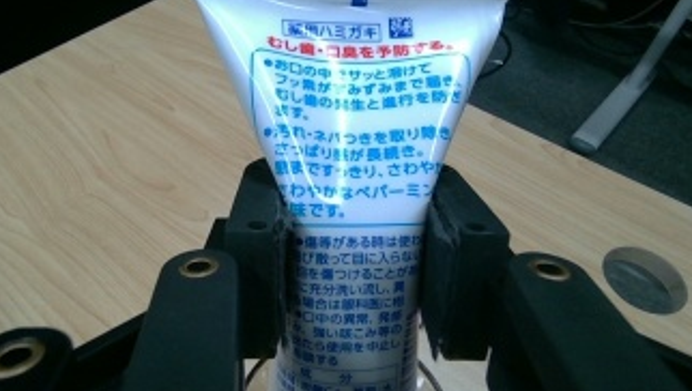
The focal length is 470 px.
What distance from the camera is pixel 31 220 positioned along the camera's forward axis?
1.060ft

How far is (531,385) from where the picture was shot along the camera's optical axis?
65mm

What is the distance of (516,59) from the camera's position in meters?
1.635

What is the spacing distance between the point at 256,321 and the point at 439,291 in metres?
0.032

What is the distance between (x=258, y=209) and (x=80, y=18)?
74.1cm

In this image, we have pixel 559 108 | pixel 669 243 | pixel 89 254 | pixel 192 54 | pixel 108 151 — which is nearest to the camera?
pixel 89 254

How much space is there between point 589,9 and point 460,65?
2068 millimetres

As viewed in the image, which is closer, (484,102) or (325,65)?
(325,65)

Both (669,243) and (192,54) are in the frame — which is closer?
(669,243)

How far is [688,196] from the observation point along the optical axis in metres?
1.298

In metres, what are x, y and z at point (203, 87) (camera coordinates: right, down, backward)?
(-0.135, -0.102, -0.427)

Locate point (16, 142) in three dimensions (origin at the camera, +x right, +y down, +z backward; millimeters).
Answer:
(-279, -44, -371)

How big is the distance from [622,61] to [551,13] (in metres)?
0.286

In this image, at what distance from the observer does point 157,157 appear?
0.368 m

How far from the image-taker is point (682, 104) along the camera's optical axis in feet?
5.046

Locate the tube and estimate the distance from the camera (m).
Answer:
[349, 82], 0.083 m

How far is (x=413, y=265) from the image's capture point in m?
0.089

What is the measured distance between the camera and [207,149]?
377 millimetres
